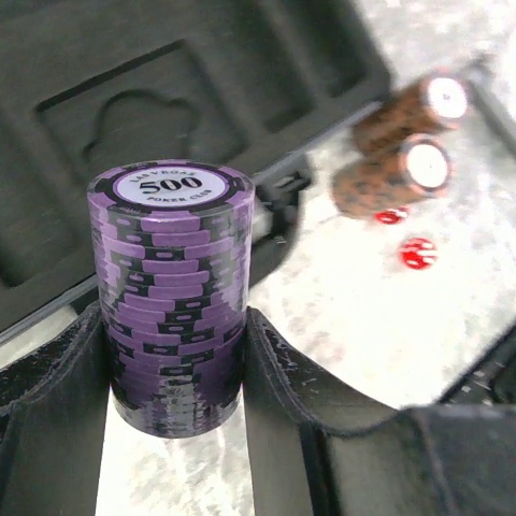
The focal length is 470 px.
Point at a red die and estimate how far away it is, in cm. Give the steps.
Position in the image: (418, 255)
Edges: (399, 253), (436, 253)
Size in pixels = 436 - 399 = 37 px
Actual size ~ 2.6 cm
Depth = focal length * actual size / size in pixels = 470 * 2.6 / 37 = 33.0 cm
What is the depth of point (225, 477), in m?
0.287
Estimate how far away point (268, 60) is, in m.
0.274
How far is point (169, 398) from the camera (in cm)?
11.9
